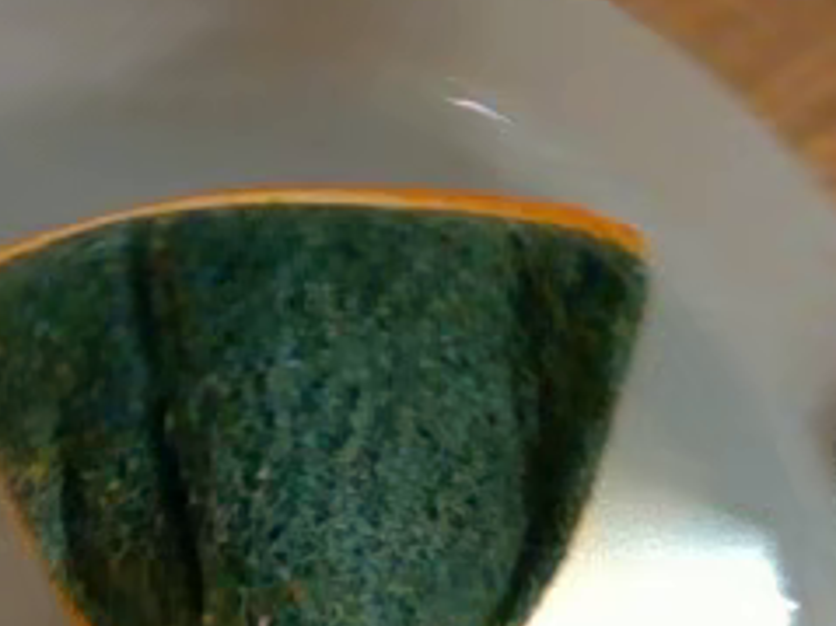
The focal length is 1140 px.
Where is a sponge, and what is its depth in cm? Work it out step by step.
Pixel: (285, 375)
Endpoints: (54, 572), (632, 341)
Size in pixels = sqrt((632 - 54)^2 + (572 - 341)^2) = 622 px
Actual size ≈ 5.3 cm
Distance from the camera = focal length * actual size / size in pixels = 1140 * 5.3 / 622 = 9.7 cm
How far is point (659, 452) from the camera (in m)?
0.163
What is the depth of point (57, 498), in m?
0.095
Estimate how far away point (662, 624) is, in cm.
16.3
